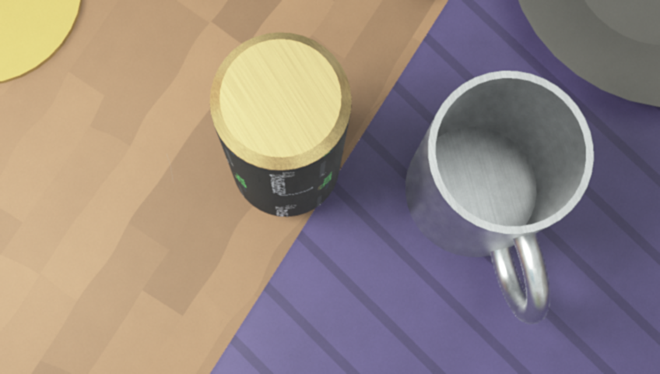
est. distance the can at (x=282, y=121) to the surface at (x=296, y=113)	0.006 meters
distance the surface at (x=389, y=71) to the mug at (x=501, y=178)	0.078 meters
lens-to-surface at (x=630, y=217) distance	0.513 meters
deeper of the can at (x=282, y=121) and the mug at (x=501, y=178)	The mug
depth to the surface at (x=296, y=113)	0.379 meters
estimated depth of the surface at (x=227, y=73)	0.381 meters
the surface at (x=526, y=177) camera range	0.511 meters
